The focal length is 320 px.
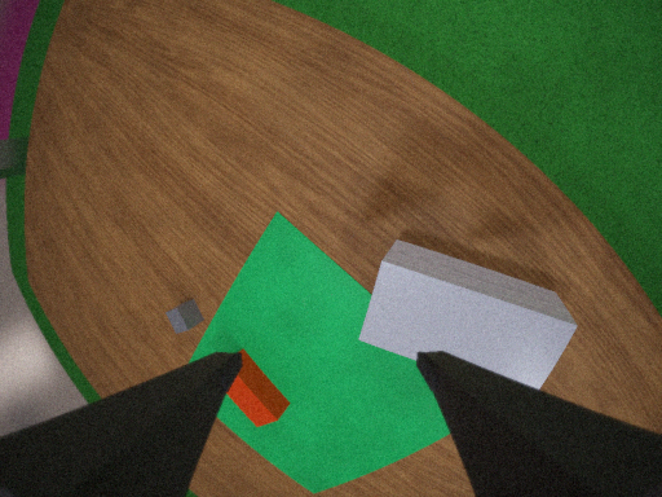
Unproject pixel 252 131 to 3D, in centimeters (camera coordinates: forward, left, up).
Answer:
(24.5, 6.5, 9.8)

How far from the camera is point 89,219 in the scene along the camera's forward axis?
383mm

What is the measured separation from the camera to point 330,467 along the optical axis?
32.7cm

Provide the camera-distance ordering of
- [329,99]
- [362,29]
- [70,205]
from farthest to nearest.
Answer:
[362,29] → [70,205] → [329,99]

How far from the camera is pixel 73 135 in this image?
1.179 feet

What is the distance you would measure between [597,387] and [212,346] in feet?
1.315

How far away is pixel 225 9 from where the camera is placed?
222mm

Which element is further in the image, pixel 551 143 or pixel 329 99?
pixel 551 143

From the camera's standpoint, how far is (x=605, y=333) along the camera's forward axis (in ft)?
0.587

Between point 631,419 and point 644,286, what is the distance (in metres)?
0.975

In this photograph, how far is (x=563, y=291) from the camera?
0.188 m

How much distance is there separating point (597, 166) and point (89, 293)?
133.6cm

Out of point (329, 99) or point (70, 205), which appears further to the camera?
point (70, 205)

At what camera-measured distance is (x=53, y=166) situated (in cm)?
40.9

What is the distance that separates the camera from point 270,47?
219 millimetres

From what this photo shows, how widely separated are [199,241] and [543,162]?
0.955 m

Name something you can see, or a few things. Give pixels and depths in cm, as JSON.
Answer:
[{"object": "block", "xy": [256, 394], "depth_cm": 29.1}]

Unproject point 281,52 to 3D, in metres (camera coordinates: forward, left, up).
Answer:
(0.217, 0.040, 0.157)
